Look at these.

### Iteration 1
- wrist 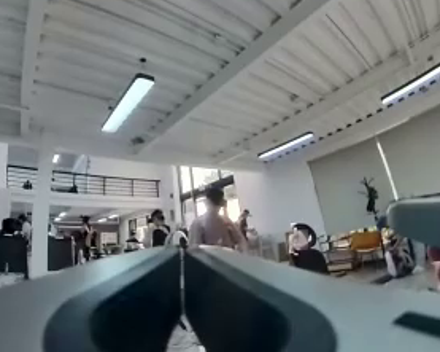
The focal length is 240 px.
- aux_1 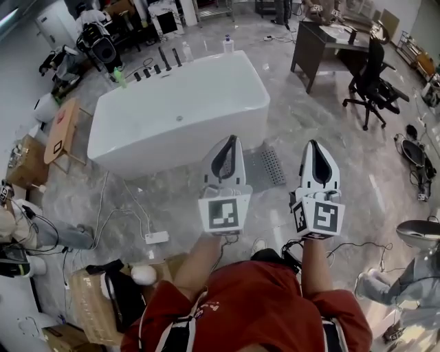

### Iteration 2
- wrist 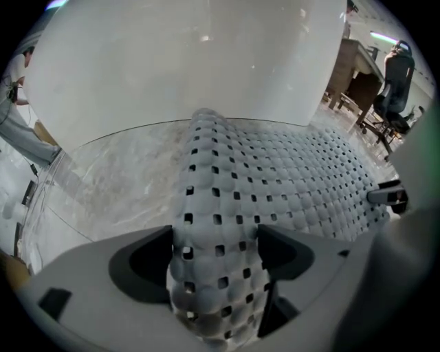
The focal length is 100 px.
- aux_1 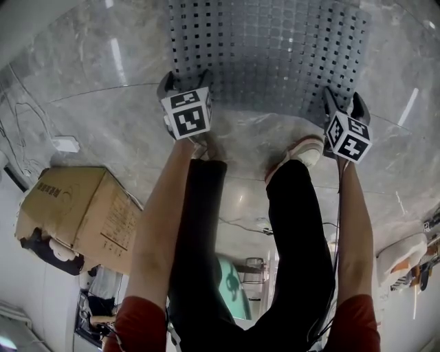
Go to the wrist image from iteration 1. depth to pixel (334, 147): 5.09 metres
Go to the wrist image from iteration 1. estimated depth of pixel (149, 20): 1.60 metres
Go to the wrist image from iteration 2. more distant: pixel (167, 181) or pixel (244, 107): pixel (244, 107)
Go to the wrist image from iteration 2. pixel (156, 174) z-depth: 0.17 metres
